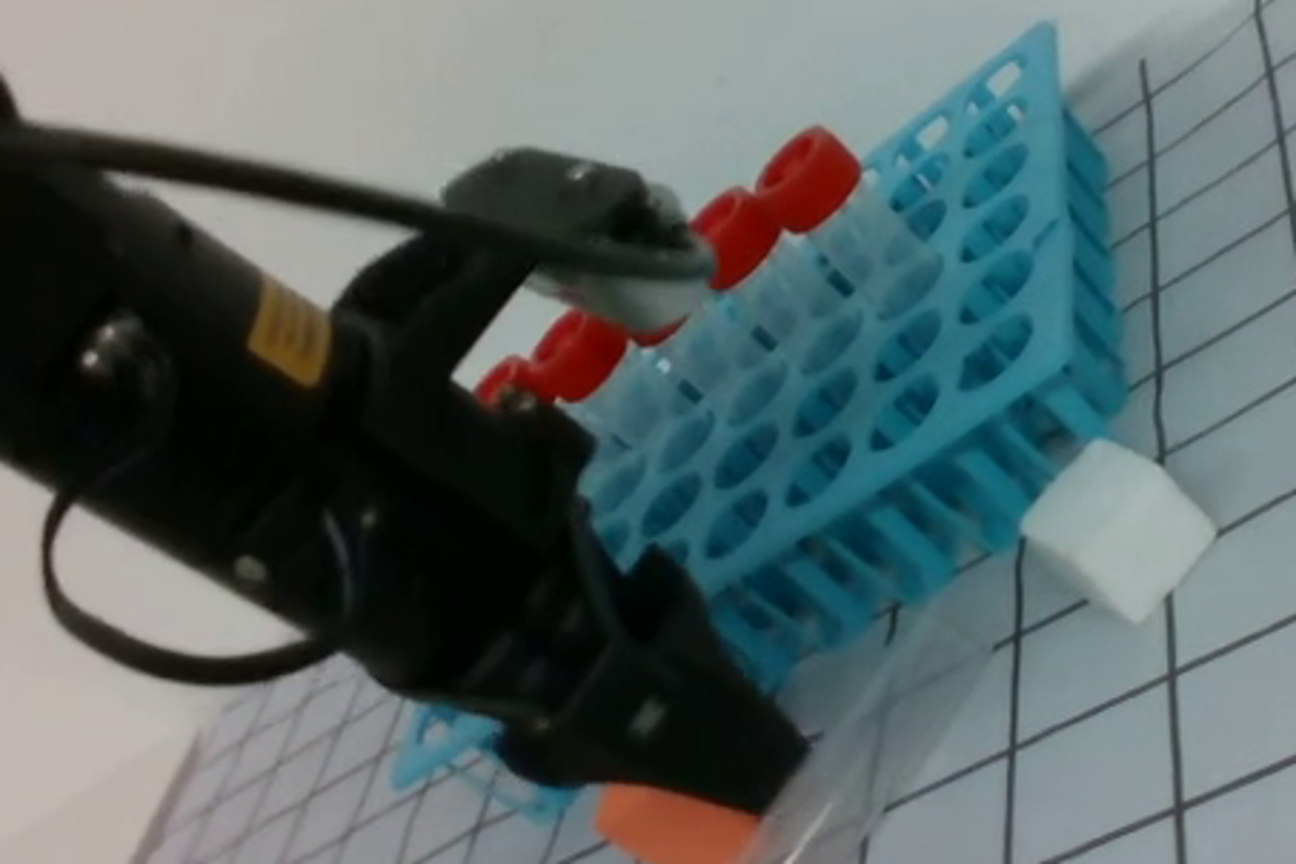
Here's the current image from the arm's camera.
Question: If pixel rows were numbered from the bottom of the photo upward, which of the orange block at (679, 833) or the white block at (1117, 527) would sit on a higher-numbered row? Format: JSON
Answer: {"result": "the white block"}

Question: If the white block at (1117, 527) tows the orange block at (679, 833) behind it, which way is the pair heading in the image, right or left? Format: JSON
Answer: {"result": "right"}

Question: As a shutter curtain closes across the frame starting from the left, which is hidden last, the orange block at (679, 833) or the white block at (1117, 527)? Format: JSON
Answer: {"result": "the white block"}

